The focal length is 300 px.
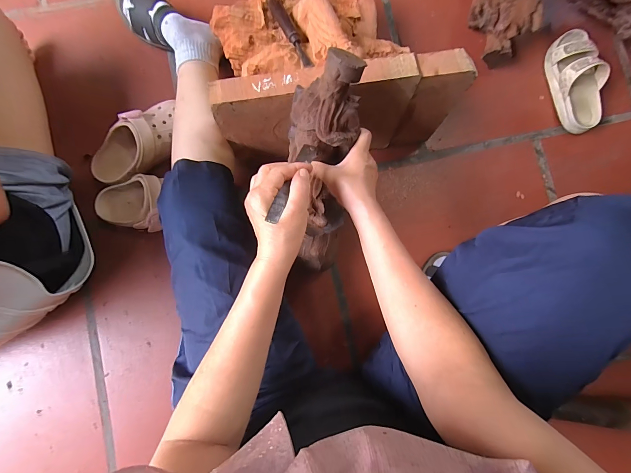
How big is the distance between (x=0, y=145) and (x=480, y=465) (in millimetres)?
760

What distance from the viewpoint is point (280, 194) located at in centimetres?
34.2

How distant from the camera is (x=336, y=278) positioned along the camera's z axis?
0.631m

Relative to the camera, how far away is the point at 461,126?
2.160 feet

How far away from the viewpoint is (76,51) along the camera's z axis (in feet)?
2.174

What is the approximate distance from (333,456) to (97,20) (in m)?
0.945

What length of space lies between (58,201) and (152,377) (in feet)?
1.299

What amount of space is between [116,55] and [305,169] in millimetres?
633

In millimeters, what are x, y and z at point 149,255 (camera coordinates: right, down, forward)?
(-352, 40, 639)

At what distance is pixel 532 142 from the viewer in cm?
66.2

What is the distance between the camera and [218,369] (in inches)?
11.92

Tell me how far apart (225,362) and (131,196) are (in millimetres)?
486

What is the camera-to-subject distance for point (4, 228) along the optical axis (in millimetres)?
489

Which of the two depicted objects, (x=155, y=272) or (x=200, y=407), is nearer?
(x=200, y=407)

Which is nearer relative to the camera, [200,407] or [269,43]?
[200,407]

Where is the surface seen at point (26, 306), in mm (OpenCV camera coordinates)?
(-461, 111, 486)

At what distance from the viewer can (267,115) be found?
1.535 feet

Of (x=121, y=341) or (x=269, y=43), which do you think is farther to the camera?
(x=121, y=341)

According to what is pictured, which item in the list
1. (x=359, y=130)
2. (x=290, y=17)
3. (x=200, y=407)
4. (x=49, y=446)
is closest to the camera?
(x=200, y=407)

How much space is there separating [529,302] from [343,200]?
0.224 m

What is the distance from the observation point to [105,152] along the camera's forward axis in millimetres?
614

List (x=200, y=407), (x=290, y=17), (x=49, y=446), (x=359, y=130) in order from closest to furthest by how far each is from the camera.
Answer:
(x=200, y=407) → (x=359, y=130) → (x=290, y=17) → (x=49, y=446)

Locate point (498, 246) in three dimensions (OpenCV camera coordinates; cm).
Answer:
(17.7, 0.9, 28.1)
